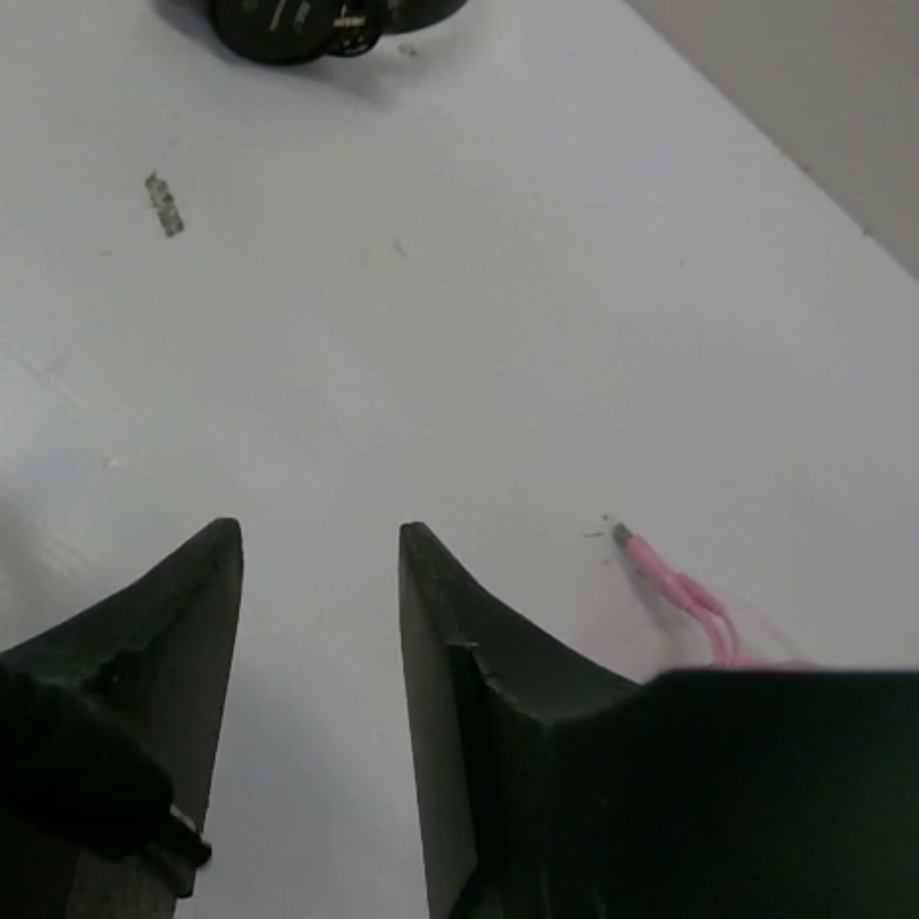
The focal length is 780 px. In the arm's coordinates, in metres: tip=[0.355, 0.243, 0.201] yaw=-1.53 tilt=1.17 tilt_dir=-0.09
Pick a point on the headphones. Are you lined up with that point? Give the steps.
Headphones: at (279, 18)
Where the gripper would land if lowered straight down: (208, 603)
Gap right in the picture ≈ 0.014 m
Gap up in the picture ≈ 0.262 m
Picture right, in the arm's axes = (cos(yaw), sin(yaw)) = (cos(-1.53), sin(-1.53)) = (0.041, -0.999)
Picture up, in the arm's axes = (-sin(yaw), cos(yaw)) = (0.999, 0.041)
Move = gap right × picture right + gap up × picture up = 0.014 × (0.041, -0.999) + 0.262 × (0.999, 0.041) = (0.262, -0.003) m
Target = tip + move = (0.355, 0.243) + (0.262, -0.003) = (0.617, 0.240) m
Length of the move = √(0.262² + (-0.003)²) = 0.262 m
Lined up (within 0.02 m)? 0.262 ≥ 0.02, so no
